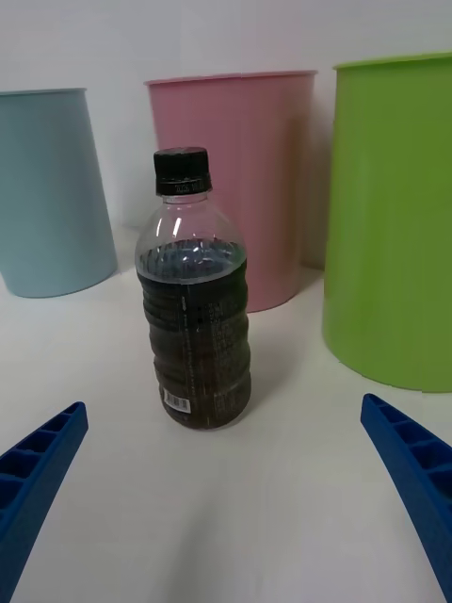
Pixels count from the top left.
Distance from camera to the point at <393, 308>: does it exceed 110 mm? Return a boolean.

True

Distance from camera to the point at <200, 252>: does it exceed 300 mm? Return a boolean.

False

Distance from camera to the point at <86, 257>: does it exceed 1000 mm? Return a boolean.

False

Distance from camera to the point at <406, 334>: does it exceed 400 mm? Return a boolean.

False

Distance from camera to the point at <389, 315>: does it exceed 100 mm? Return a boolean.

True

